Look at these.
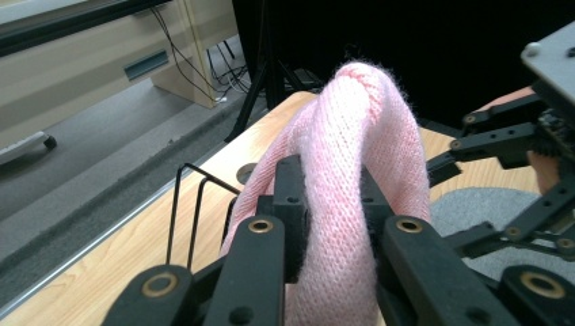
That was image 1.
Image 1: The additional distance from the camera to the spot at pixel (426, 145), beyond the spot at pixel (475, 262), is 15.2 centimetres.
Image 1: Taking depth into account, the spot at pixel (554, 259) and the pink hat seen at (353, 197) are 39.1 centimetres apart.
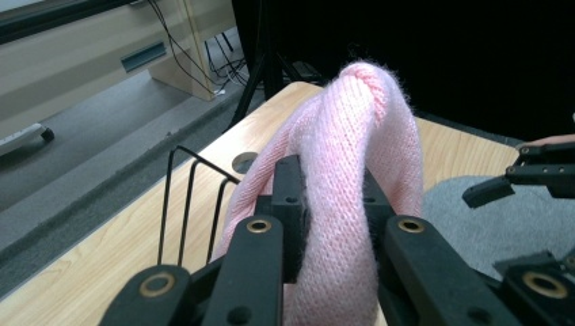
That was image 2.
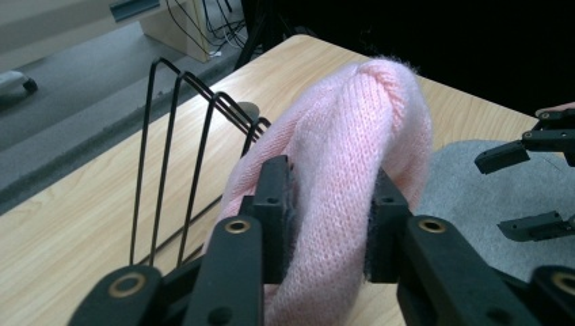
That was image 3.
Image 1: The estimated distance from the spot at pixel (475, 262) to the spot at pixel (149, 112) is 174.4 centimetres.
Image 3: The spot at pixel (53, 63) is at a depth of 156.5 centimetres.
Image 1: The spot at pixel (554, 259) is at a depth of 33.0 centimetres.
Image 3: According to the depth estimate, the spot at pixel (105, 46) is 169.4 centimetres from the camera.
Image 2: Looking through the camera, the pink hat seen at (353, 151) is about 8.4 centimetres away.
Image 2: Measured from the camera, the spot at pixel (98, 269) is 34.7 centimetres away.
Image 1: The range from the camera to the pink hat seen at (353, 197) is 8.0 centimetres.
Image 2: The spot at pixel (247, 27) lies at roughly 138.8 centimetres from the camera.
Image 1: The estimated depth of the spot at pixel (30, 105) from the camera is 101.7 centimetres.
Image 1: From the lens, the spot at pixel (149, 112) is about 169.3 centimetres away.
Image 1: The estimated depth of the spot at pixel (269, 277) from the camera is 5.6 centimetres.
